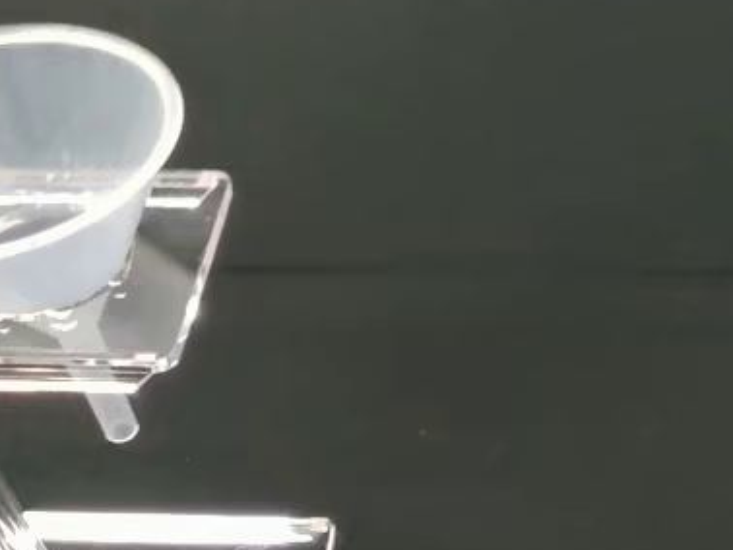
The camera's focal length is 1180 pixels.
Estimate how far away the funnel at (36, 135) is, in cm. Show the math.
Physical size ≈ 7.4 cm
Opposite edges: (36, 26), (36, 312)
Size in the image = 312 − 26 = 286 px
Distance from the camera = focal length × physical size / size in the image = 1180 × 7.4 / 286 = 30.5 cm
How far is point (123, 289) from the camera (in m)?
0.301
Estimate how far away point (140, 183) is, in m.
0.274
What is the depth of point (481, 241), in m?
0.594
